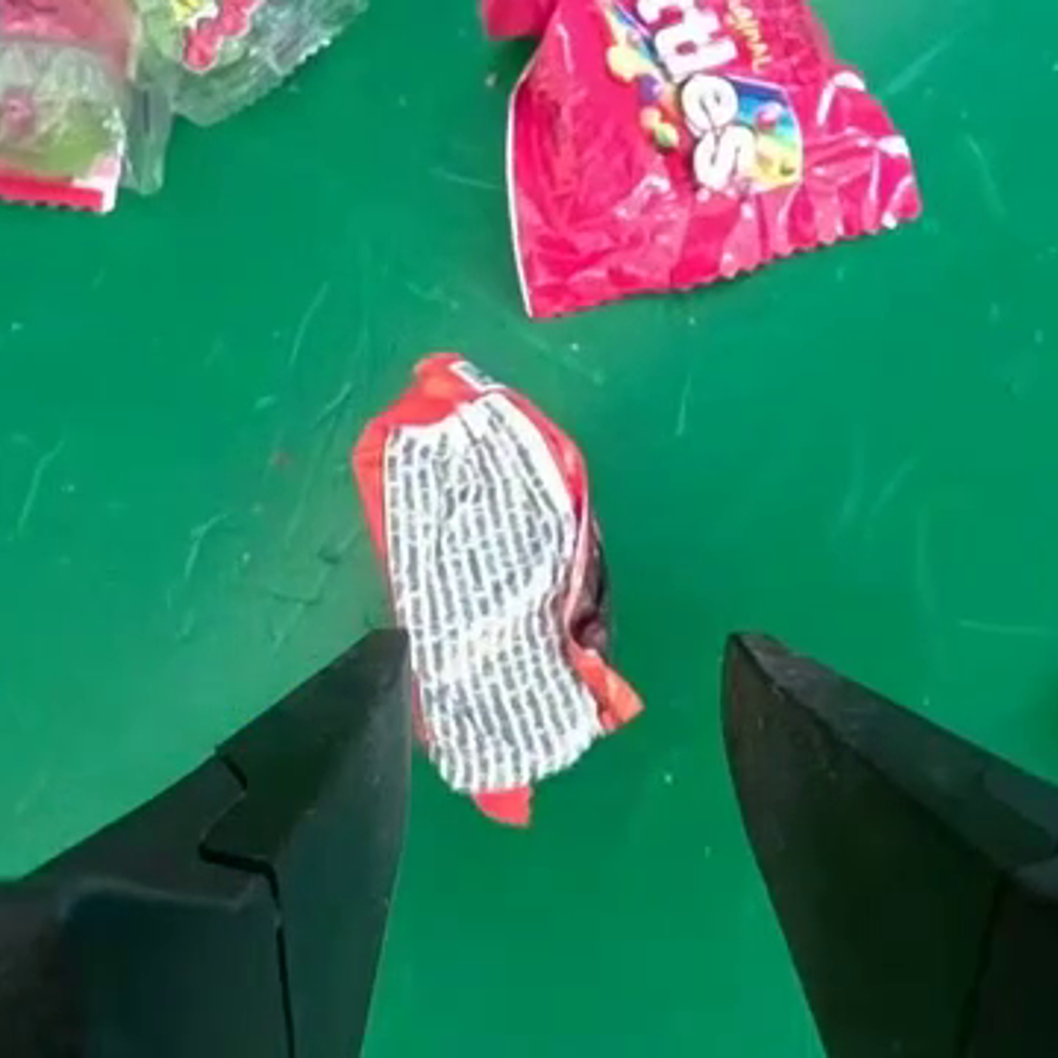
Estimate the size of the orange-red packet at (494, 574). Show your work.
Actual span: about 6.8 cm
Edge pixels: (441, 353), (543, 778)
Span in the image = sqrt((543 - 441)^2 + (778 - 353)^2) = 437 px
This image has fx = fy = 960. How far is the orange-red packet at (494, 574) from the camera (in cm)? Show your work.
Distance = focal length * actual span / span in the image = 960 * 6.8 / 437 = 14.9 cm
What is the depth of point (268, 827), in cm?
6.4
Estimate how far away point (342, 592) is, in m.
0.157
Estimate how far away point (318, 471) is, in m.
0.160
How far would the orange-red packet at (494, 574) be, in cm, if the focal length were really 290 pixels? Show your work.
Distance = focal length * actual span / span in the image = 290 * 6.8 / 437 = 4.5 cm
